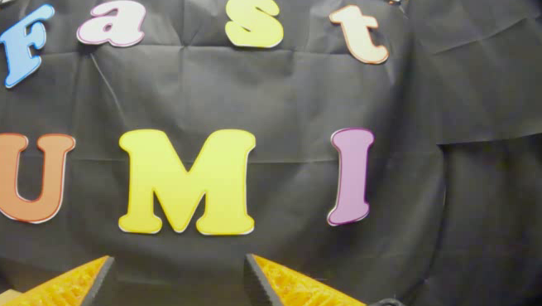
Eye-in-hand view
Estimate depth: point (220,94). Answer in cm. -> 69.1 cm.
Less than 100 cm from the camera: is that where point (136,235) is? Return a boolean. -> True
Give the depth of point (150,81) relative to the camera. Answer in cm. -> 62.6 cm.
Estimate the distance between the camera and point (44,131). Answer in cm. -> 51.7 cm.
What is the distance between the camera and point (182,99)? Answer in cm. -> 65.3 cm.
